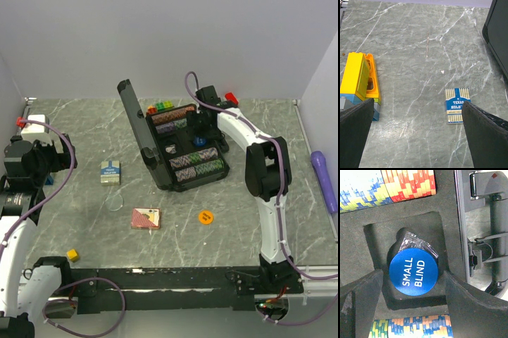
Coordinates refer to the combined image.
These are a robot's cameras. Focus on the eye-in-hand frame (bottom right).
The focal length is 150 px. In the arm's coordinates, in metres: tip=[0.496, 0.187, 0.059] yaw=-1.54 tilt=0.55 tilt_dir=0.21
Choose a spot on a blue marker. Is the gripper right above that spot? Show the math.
Blue marker: pixel (413, 271)
Spot straight below the gripper: (411, 272)
Error right in the picture: about 0.003 m
Error up in the picture: about 0.003 m
Picture right, in the arm's axes = (cos(yaw), sin(yaw)) = (cos(-1.54), sin(-1.54)) = (0.031, -1.000)
Picture up, in the arm's axes = (-sin(yaw), cos(yaw)) = (1.000, 0.031)
Move = error right * picture right + error up * picture up = 0.003 * (0.031, -1.000) + 0.003 * (1.000, 0.031) = (0.003, -0.003) m
New position = tip + move = (0.496, 0.187) + (0.003, -0.003) = (0.499, 0.184) m
Distance to move = sqrt(0.003^2 + (-0.003)^2) = 0.004 m
Lined up (within 0.02 m)? 0.004 < 0.02, so yes
